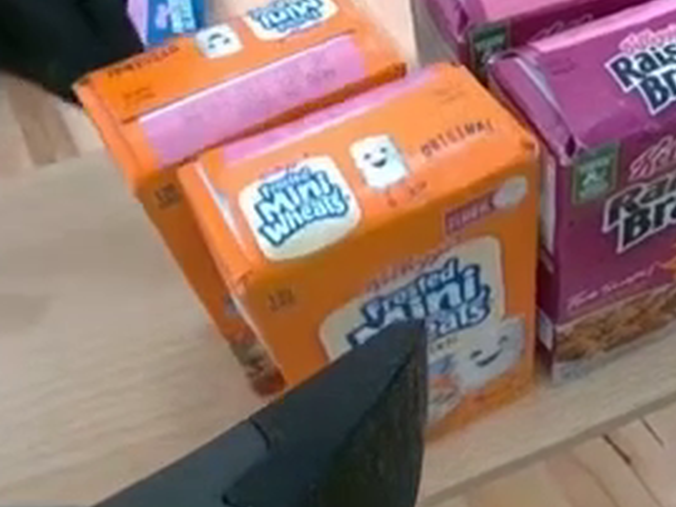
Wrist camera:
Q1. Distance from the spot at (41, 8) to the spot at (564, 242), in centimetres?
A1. 16.5 cm

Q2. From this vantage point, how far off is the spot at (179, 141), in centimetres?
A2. 20.0 cm

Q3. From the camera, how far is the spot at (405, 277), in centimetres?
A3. 19.5 cm

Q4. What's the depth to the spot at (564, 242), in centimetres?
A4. 21.0 cm

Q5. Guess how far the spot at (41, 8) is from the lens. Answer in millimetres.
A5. 255 mm

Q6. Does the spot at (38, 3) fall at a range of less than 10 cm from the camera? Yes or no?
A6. no

